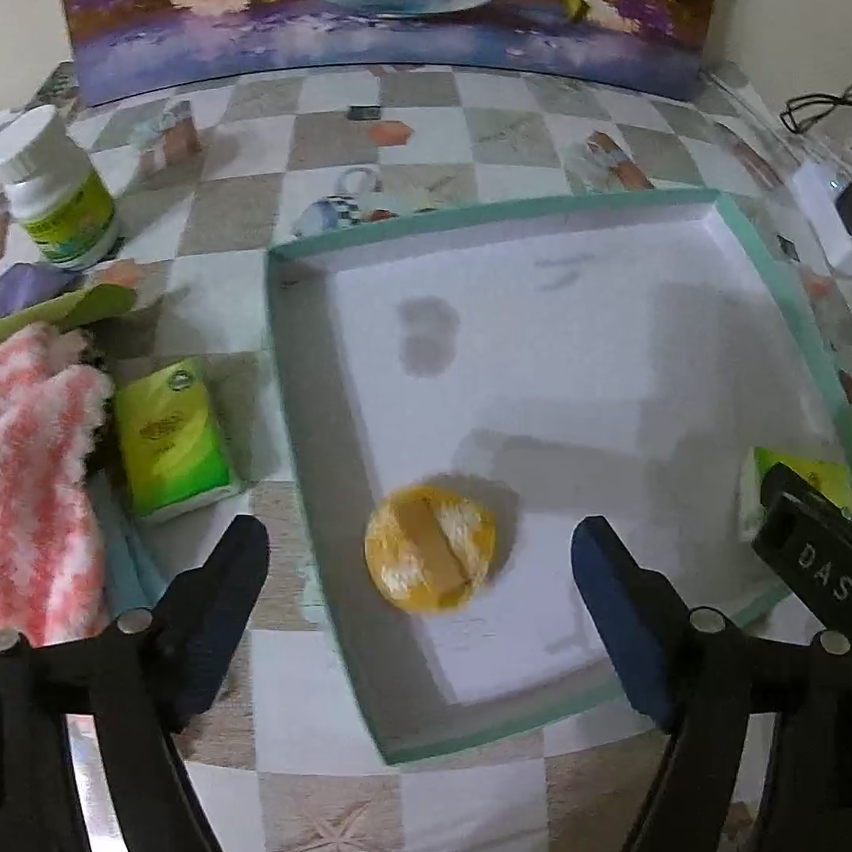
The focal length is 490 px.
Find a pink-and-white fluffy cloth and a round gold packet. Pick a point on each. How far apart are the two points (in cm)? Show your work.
Pink-and-white fluffy cloth: pixel (21, 452), depth ~ 13.4 cm
Round gold packet: pixel (431, 547), depth ~ 18.1 cm
Offset across the image ~ 15.5 cm
Depth offset = 18.1 - 13.4 = 4.7 cm
Straight-line distance = sqrt(offset across the image**2 + depth offset**2) = sqrt(15.5**2 + 4.7**2) = 16.2 cm
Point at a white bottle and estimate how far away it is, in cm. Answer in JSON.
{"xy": [52, 199], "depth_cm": 19.9}
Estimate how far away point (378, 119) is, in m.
0.310
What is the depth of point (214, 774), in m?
0.152
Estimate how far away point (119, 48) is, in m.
0.293
